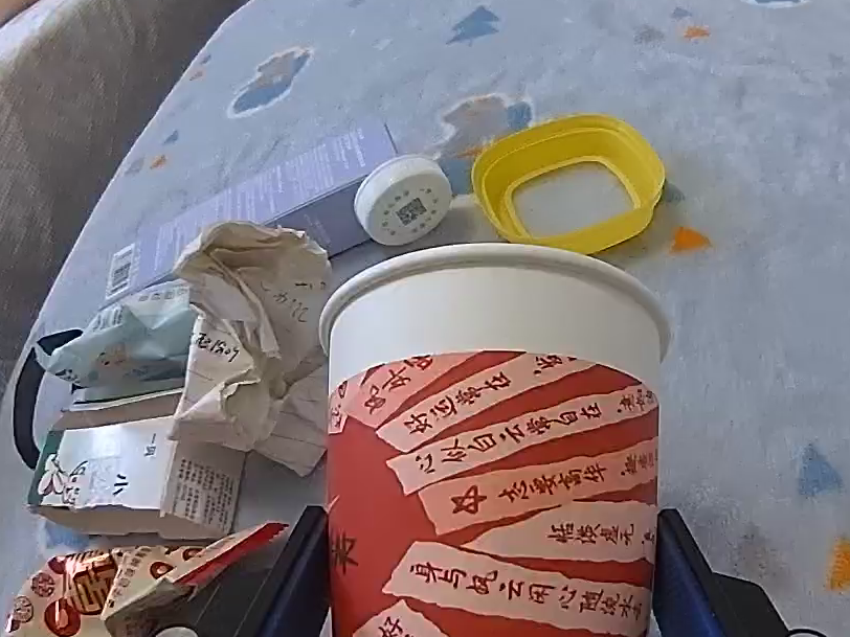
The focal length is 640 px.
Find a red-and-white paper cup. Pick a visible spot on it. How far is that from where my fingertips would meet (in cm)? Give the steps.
Where the fingertips would meet: pixel (498, 536), depth: about 12.9 cm
Red-and-white paper cup: pixel (493, 378), depth: about 9.4 cm
Forward = object depth - fingertip depth = 9.4 - 12.9 = -3.5 cm
Right of the fingertips: about -0.1 cm
Down from the fingertips: about -3.4 cm
Distance = sqrt(forward^2 + right^2 + down^2) = sqrt((-3.5)^2 + (-0.1)^2 + (-3.4)^2) = 4.9 cm
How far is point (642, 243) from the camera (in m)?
0.237
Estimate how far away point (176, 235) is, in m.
0.262
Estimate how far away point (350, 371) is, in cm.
10.5
